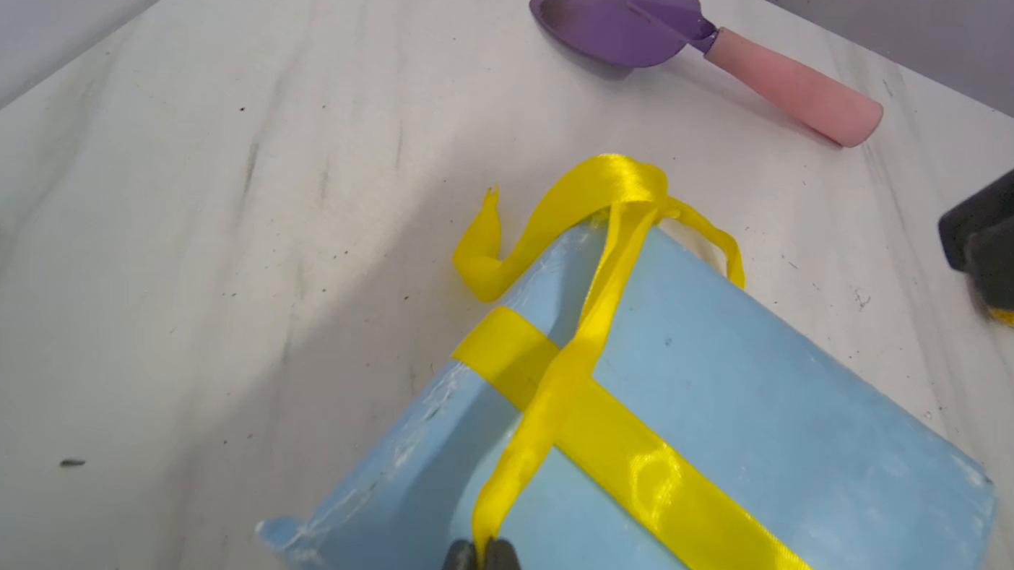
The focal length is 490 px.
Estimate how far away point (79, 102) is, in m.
0.239
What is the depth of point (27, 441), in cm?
17.5
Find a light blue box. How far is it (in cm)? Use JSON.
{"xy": [850, 480], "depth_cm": 12.4}
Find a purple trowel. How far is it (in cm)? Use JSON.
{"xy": [628, 19], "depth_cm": 28.2}
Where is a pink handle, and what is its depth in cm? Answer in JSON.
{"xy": [821, 101], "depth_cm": 27.6}
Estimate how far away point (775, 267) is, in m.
0.249
